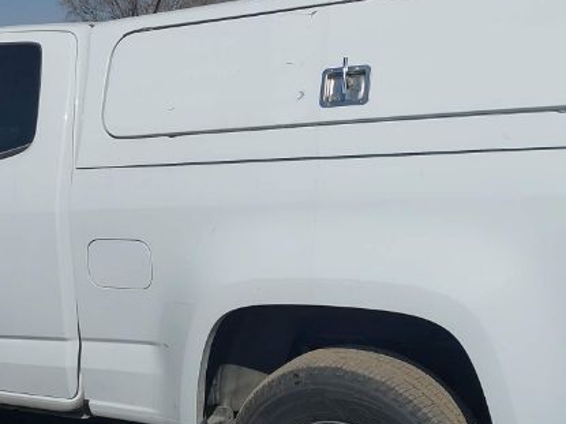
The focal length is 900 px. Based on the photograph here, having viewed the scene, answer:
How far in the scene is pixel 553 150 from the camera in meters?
2.63

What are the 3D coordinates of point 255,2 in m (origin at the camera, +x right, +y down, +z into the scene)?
(-0.10, -0.77, 3.29)

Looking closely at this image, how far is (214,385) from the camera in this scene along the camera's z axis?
3.36 meters

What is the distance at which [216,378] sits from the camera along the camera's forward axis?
336 centimetres

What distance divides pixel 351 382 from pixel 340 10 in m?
1.25

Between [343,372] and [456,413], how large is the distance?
1.23 feet

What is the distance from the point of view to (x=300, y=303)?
2958 mm

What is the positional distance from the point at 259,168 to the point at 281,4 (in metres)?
0.61

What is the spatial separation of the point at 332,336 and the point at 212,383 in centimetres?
48

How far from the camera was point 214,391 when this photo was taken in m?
3.37

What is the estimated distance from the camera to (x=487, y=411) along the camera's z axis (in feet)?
9.78

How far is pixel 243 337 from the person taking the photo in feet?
11.0

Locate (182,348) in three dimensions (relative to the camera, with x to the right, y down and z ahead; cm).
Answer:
(-36, 49, 323)

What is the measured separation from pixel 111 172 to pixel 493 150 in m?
1.44

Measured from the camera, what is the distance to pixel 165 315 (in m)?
3.27

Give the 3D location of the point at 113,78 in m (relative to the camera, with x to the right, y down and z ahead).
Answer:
(-0.66, -0.52, 3.50)

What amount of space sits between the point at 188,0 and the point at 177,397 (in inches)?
765

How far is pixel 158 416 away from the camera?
11.2 ft
